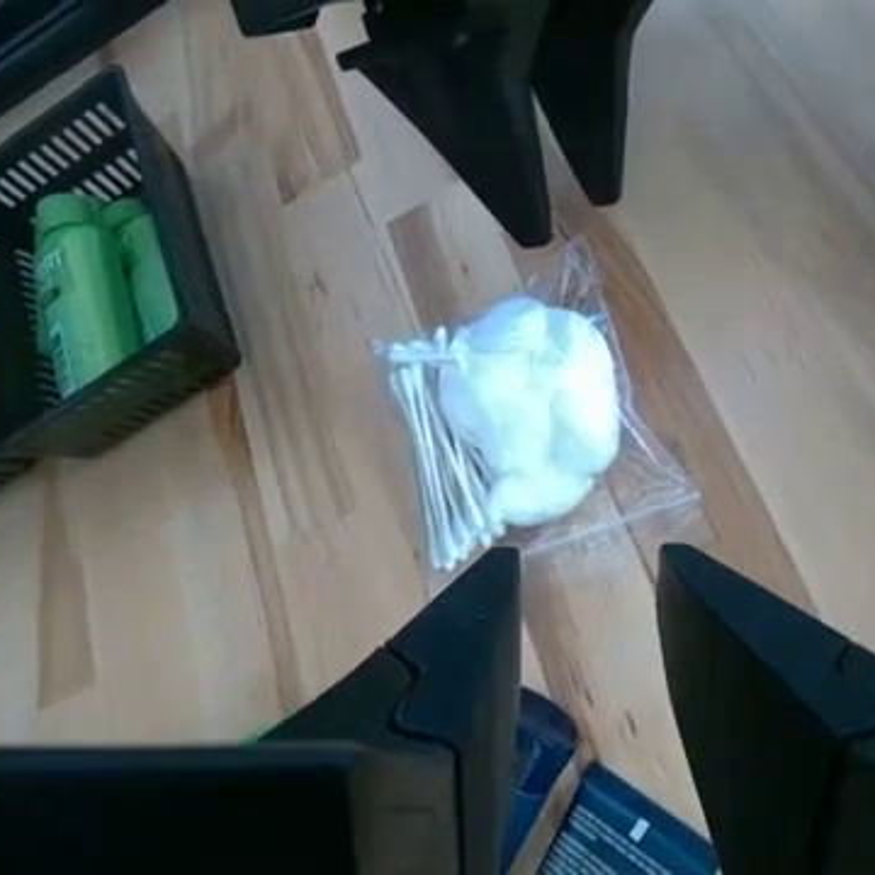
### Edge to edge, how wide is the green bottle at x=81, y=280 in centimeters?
3.7 cm

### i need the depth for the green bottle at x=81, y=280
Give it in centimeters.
32.3 cm

